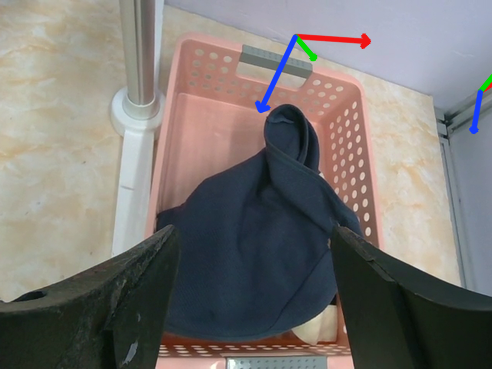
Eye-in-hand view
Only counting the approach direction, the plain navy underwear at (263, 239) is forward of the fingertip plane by 2.6 inches.
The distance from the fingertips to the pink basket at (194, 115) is 10.6 inches.
